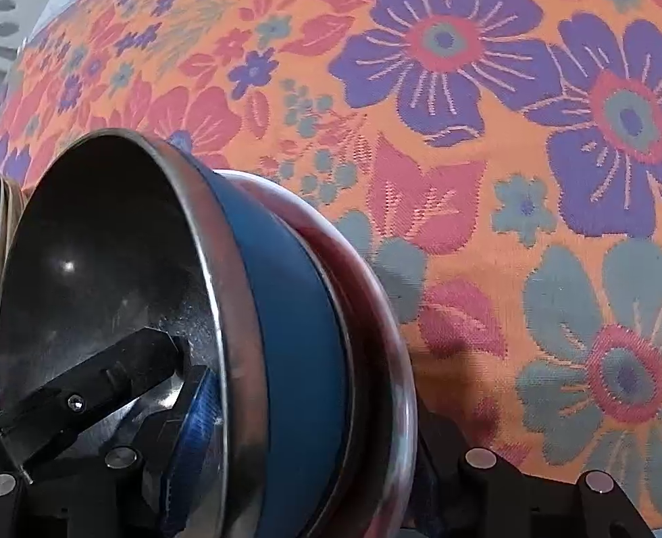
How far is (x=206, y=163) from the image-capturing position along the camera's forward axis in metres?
0.214

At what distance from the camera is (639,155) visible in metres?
0.133

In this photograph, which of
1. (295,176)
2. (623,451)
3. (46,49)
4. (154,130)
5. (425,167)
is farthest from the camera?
(46,49)

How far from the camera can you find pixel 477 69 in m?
0.168

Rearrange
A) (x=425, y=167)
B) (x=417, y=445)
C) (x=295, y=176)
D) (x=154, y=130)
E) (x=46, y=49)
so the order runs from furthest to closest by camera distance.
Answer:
(x=46, y=49)
(x=154, y=130)
(x=295, y=176)
(x=425, y=167)
(x=417, y=445)

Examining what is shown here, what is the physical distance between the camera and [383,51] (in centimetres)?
18.9

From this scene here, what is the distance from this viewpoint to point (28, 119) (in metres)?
0.334

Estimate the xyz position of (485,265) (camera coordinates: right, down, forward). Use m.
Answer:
(0.058, -0.001, 0.150)

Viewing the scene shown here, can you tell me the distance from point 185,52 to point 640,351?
30.8 cm

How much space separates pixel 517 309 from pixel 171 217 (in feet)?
0.402

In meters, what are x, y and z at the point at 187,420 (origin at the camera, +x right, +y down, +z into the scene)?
(-0.032, 0.035, 0.087)

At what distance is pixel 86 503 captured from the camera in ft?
0.185

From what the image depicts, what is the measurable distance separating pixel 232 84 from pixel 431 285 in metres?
0.163

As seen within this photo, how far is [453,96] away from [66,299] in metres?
0.177

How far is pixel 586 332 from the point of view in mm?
130

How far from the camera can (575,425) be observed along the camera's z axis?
0.124 m

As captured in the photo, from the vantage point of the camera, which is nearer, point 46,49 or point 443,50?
point 443,50

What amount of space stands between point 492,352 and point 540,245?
0.044m

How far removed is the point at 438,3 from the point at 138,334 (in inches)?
8.31

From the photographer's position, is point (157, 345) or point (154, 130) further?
point (154, 130)

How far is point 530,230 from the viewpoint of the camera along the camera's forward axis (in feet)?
0.478

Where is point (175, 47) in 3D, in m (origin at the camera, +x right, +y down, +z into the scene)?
(-0.109, -0.161, 0.256)

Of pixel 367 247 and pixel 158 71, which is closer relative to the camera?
pixel 367 247
